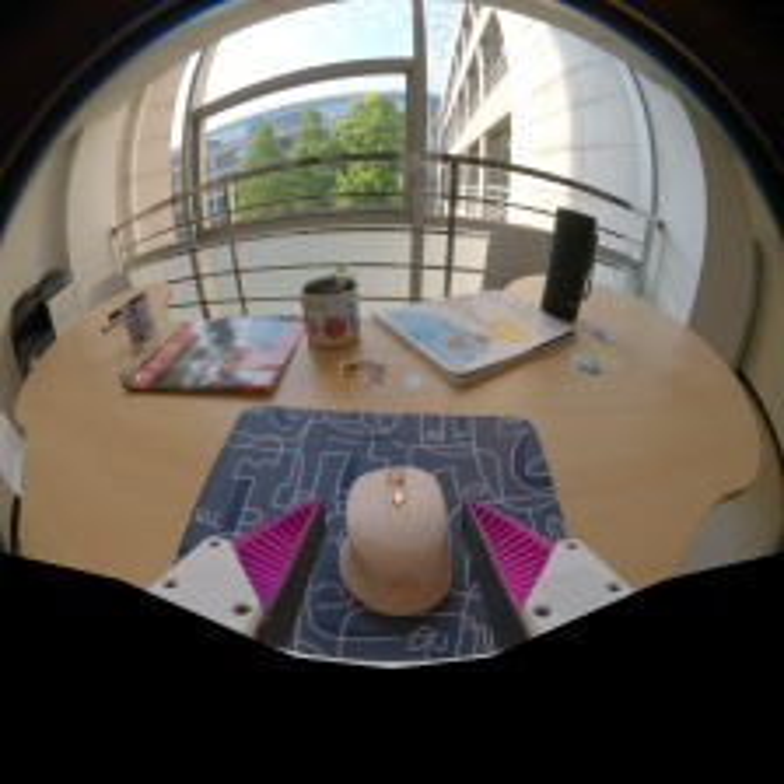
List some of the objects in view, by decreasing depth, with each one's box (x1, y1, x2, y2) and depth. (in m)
white chair: [483, 224, 553, 290], 1.126 m
white book: [374, 290, 578, 385], 0.424 m
black cylindrical speaker: [539, 206, 598, 322], 0.416 m
small sticker: [595, 346, 623, 368], 0.415 m
red magazine: [122, 315, 304, 392], 0.396 m
small sticker: [574, 354, 602, 374], 0.393 m
small sticker: [340, 360, 388, 385], 0.365 m
small sticker: [402, 371, 427, 392], 0.354 m
pen cup: [301, 276, 360, 357], 0.351 m
dark blue mouse pad: [178, 406, 567, 665], 0.255 m

